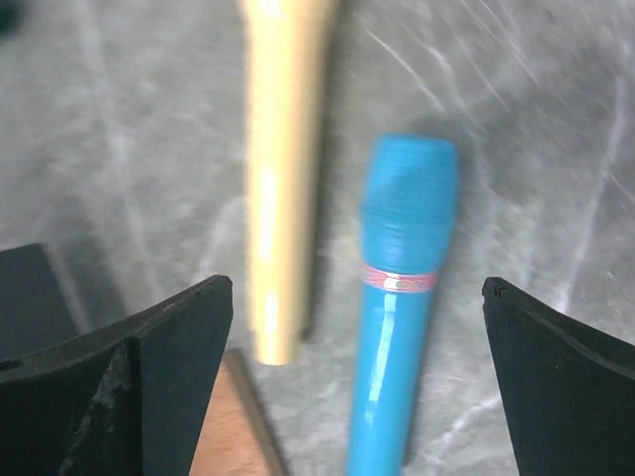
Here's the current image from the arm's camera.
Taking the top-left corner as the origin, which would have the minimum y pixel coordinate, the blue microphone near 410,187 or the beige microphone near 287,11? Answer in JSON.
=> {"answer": "the beige microphone"}
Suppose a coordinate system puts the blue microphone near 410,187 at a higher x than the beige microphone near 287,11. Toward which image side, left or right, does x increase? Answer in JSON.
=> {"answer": "right"}
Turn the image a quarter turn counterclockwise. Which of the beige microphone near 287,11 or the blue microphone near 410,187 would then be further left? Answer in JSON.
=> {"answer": "the beige microphone"}
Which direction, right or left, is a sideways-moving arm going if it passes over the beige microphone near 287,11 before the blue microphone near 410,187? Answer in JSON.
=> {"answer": "right"}
